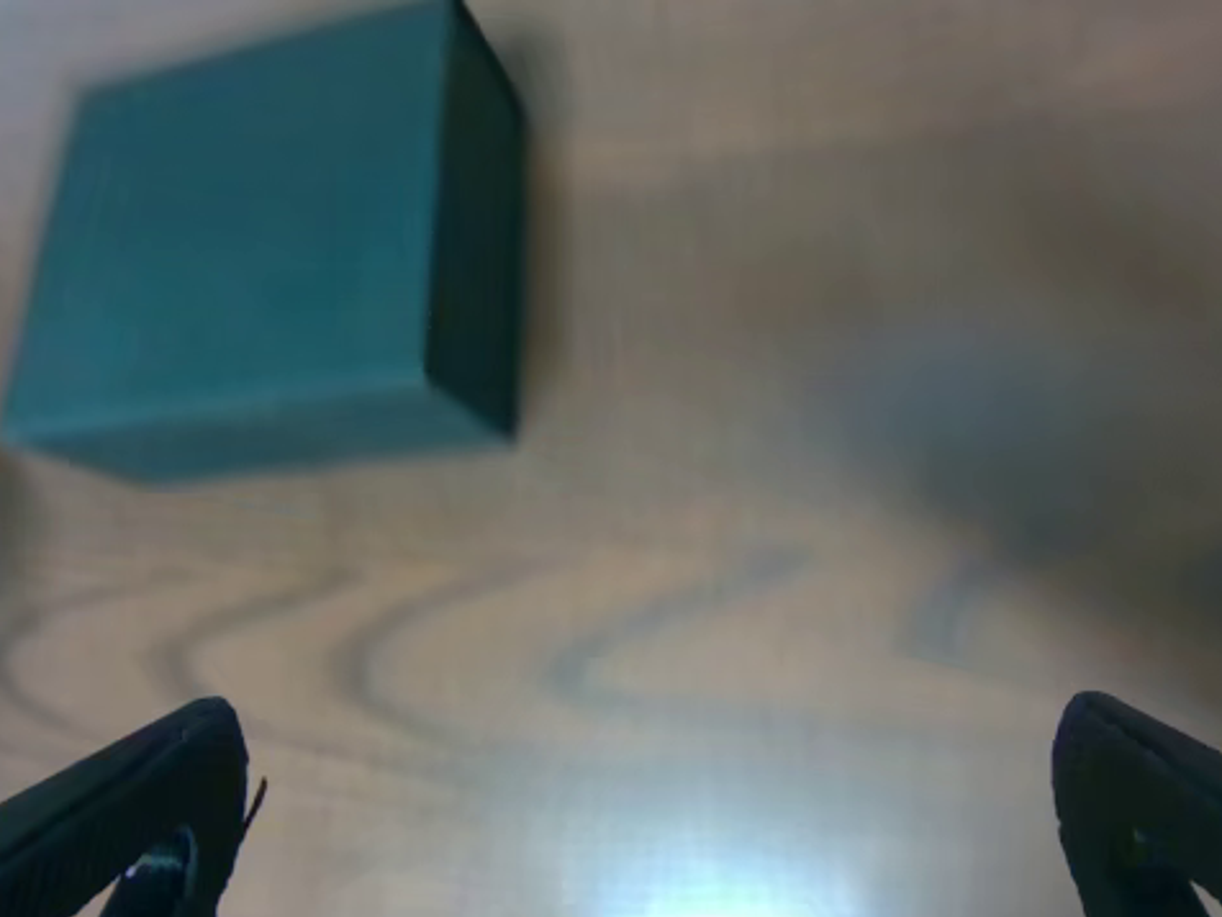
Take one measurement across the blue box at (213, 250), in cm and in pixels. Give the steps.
Physical size ≈ 21.4 cm
Edge pixels: (36, 271), (523, 214)
Size in pixels = sqrt((523 - 36)^2 + (271 - 214)^2) = 490 px
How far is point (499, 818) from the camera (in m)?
0.319
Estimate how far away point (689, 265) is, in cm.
36.5
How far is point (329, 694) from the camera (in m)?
0.355
